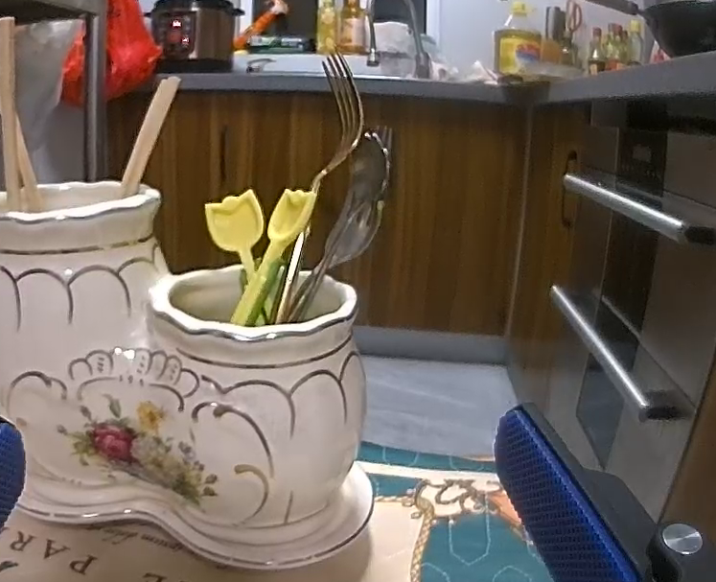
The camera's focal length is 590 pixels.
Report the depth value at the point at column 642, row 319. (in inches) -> I'd estimate 29.6 inches.
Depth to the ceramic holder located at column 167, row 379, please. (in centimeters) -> Approximately 20.4 centimeters.
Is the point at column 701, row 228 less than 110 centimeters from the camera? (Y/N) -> Y
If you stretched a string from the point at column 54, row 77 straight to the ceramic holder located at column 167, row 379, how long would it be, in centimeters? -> Estimated: 99.1 centimeters.
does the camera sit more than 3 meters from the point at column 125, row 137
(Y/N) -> N
